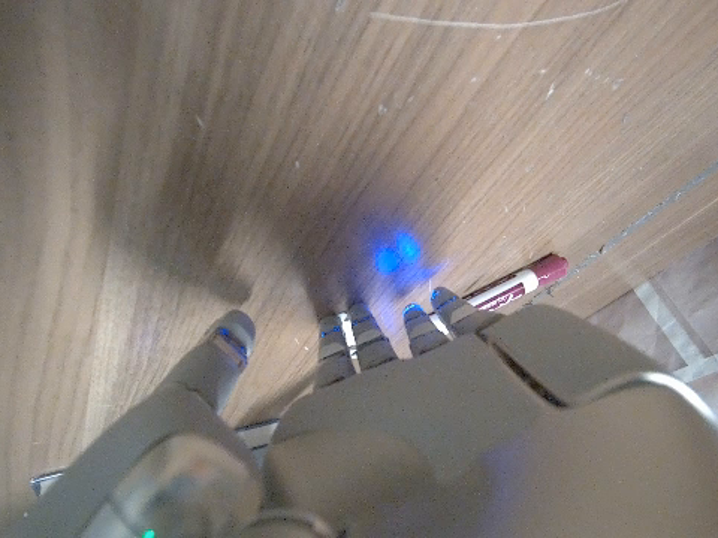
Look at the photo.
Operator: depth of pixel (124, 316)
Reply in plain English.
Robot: 6.0 inches.
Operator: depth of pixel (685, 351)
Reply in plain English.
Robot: 16.6 inches.
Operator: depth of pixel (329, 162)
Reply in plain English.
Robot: 4.9 inches.
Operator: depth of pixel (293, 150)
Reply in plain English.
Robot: 4.6 inches.
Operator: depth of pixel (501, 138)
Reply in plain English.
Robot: 5.7 inches.
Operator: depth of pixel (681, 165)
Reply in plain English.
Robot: 8.6 inches.
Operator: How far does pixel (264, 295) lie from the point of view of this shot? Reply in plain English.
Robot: It's 6.8 inches away.
